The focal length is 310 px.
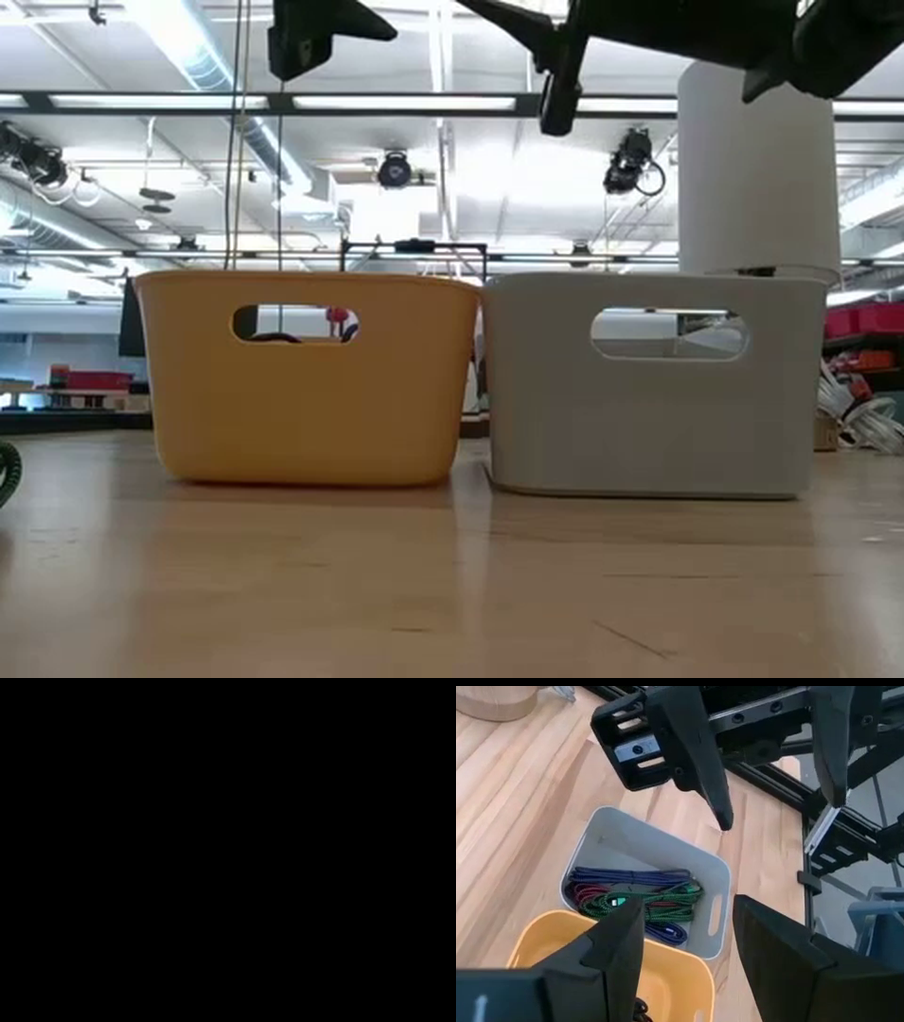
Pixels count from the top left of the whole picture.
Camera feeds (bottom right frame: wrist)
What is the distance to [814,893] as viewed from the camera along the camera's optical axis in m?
0.62

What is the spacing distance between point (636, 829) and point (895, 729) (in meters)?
0.47

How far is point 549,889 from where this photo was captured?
1.213 ft

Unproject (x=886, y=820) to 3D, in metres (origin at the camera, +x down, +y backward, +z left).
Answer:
(-0.311, -2.888, -1.880)

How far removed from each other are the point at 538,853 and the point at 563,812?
0.07 meters

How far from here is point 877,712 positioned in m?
0.17

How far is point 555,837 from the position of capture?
1.323ft

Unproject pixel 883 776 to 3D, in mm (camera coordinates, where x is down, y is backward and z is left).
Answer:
(-813, -3316, -2128)

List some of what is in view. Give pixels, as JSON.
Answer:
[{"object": "grey bin", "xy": [642, 897]}]

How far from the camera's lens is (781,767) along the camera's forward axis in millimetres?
724

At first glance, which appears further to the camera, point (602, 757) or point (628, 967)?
point (602, 757)

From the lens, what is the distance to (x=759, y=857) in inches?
22.76

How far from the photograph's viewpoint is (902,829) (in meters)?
0.73

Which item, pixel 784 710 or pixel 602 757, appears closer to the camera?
pixel 784 710

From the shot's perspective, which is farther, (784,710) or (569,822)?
(569,822)

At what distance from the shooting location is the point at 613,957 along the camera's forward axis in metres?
0.06

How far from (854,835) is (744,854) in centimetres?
34.3

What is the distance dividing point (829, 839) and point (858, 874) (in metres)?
1.81
